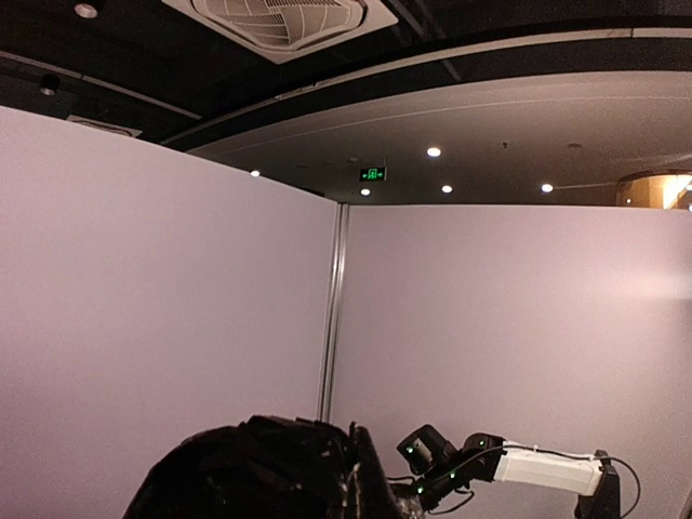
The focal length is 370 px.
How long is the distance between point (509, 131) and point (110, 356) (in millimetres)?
2948

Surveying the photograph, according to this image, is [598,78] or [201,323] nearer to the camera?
[201,323]

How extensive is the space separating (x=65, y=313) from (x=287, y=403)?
62.2 centimetres

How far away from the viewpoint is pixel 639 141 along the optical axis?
2.16 metres

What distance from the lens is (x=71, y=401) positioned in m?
0.49

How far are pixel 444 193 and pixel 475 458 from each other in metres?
4.26

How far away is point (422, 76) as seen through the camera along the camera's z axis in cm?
238.2

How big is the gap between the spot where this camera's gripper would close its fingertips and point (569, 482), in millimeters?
570

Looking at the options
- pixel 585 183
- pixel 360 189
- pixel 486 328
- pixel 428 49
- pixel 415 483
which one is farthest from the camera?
pixel 360 189

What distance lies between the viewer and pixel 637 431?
552mm

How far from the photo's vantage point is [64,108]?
2.99 metres

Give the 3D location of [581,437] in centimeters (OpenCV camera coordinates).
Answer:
(52.7, 40.4, 62.9)

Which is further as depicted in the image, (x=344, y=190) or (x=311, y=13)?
(x=344, y=190)

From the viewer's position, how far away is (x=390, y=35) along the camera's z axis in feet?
6.69

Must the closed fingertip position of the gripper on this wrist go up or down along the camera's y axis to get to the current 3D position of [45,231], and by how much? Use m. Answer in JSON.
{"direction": "up", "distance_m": 0.089}

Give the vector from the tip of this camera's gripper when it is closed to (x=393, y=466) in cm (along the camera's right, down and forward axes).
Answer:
(13.7, 52.8, 79.7)

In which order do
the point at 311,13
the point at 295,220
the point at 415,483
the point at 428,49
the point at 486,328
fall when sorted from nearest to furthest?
the point at 415,483, the point at 486,328, the point at 295,220, the point at 311,13, the point at 428,49

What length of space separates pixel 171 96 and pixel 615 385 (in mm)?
4210

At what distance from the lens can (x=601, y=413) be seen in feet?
2.00

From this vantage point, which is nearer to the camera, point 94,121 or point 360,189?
point 94,121

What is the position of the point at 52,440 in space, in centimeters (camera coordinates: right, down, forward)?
(-51.5, 32.9, 45.4)

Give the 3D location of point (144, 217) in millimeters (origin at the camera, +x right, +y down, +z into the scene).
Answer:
(-365, -68, 609)

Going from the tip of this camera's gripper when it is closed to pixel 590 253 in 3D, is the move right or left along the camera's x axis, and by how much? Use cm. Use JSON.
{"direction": "right", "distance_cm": 53.6}

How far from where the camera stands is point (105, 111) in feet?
11.01

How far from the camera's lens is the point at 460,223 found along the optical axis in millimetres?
868

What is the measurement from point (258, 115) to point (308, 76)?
42.89 inches

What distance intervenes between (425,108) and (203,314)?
7.920 ft
